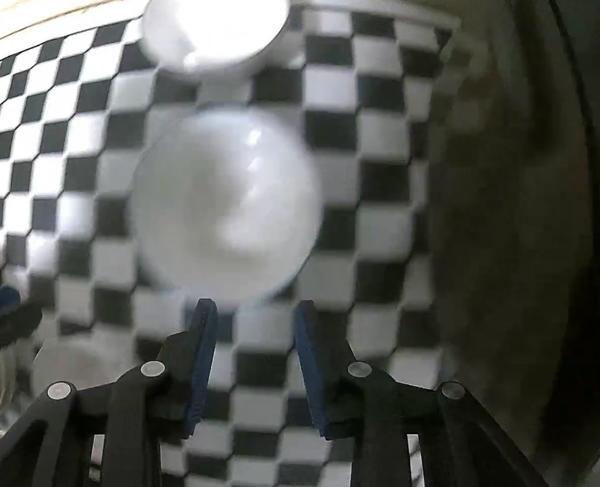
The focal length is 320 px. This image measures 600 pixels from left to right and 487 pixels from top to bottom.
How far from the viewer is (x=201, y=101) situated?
0.696 feet

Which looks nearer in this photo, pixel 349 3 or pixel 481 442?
pixel 481 442

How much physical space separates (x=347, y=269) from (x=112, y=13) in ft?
1.048

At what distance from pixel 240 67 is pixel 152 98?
0.074 meters

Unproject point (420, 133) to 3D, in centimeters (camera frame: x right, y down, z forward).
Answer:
(9.8, -8.4, 22.6)

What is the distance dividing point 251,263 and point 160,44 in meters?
0.191

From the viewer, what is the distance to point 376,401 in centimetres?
6.8

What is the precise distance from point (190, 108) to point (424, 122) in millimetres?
184

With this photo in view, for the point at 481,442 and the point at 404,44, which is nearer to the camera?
the point at 481,442

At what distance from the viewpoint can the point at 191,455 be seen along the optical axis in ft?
0.730

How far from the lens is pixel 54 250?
0.682 feet

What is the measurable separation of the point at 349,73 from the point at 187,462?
1.183 ft

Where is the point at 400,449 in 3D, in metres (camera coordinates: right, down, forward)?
(0.023, 0.043, 0.053)

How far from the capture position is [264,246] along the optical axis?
0.715 feet

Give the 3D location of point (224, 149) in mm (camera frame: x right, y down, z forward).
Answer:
(-52, -66, 210)

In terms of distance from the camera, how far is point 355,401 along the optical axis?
0.072 metres

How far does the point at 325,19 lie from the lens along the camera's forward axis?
0.710 feet

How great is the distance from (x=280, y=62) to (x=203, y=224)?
13.9 centimetres

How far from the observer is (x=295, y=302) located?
0.735 feet

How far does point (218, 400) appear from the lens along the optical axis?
0.735ft
